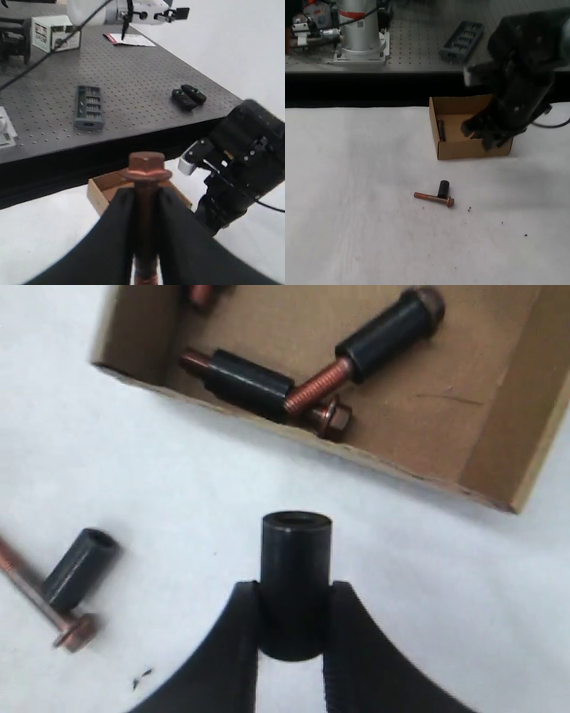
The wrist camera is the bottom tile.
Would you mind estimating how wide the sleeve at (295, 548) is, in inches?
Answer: 0.7 in
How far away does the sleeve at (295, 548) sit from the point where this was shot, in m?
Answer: 0.106 m
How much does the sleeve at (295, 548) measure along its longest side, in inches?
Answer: 1.5 in
